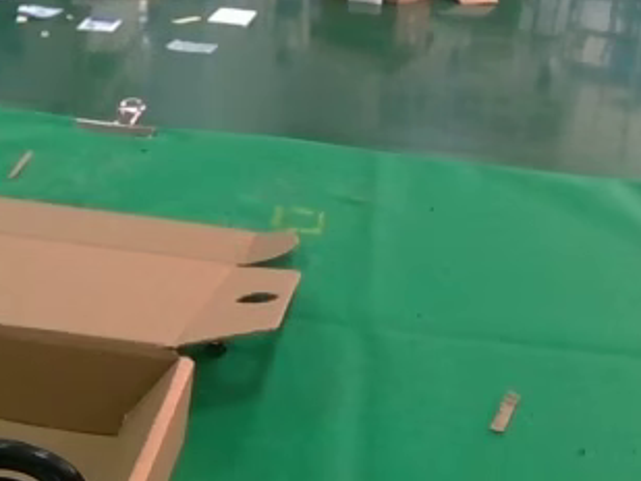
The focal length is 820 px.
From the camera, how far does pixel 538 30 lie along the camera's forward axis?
3.964 metres

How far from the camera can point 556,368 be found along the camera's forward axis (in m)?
0.494

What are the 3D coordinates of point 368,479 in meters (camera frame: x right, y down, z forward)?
(0.024, 0.116, 0.408)

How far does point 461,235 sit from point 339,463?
25.7cm

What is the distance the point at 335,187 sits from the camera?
678mm

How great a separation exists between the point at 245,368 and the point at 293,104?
8.577 feet

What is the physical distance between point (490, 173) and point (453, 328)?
239 millimetres

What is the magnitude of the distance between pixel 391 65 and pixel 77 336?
3183 millimetres

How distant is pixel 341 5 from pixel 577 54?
3.947 feet

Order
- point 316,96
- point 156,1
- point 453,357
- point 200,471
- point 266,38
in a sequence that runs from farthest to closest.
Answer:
point 156,1, point 266,38, point 316,96, point 453,357, point 200,471

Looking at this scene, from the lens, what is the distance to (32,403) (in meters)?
0.416

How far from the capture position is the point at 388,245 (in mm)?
604

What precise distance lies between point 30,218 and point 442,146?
236.3 centimetres

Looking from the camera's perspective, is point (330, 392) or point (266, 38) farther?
point (266, 38)

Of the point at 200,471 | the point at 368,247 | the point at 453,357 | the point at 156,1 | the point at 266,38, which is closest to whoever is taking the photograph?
the point at 200,471

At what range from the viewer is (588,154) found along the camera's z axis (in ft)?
9.465

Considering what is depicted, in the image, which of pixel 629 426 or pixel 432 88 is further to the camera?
pixel 432 88

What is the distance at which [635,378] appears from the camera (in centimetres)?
49.0

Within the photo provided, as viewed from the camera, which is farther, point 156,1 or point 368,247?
point 156,1

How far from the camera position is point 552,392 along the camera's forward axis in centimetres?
47.5

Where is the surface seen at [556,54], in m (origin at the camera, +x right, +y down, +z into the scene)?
(1.104, -0.866, 3.708)

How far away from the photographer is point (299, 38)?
3625 mm

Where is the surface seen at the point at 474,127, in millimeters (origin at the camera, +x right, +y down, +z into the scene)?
(573, -423, 3000)
